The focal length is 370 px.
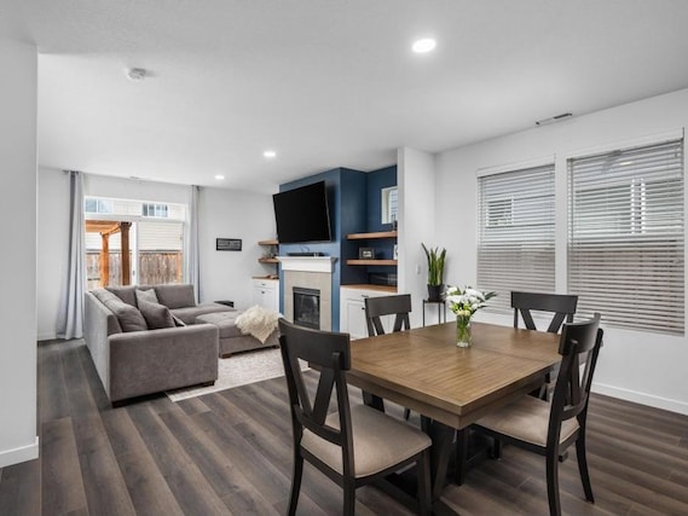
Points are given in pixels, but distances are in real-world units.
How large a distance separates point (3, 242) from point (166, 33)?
1.59m

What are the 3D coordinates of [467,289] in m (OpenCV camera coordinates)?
(0.76, 0.20, 2.34)

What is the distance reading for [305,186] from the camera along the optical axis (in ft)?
18.7

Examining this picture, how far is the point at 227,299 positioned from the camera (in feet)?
23.9

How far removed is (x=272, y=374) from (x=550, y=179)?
3.51 metres

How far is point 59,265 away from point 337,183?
4.45 metres

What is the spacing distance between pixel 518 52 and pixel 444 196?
2.31 m

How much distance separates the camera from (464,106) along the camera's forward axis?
3.34 m

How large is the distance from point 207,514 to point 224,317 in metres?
3.43

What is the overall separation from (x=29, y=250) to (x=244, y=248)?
5.31m

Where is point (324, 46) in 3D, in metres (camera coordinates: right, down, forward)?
(-0.13, -1.35, 2.36)

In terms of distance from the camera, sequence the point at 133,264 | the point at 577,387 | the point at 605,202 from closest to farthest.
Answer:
1. the point at 577,387
2. the point at 605,202
3. the point at 133,264

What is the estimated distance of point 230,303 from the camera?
7010mm

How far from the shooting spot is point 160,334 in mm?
3262

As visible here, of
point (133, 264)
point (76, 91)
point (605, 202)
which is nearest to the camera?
point (76, 91)

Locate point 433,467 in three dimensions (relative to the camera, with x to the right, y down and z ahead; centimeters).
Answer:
(43, 102, 182)

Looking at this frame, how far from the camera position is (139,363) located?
314 cm

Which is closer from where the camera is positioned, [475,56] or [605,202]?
[475,56]

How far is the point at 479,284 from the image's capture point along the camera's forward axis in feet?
14.3

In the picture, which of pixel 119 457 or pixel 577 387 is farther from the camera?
pixel 119 457

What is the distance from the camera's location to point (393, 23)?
2.14 metres

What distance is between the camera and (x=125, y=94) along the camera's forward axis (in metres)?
2.97

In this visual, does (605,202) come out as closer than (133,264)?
Yes
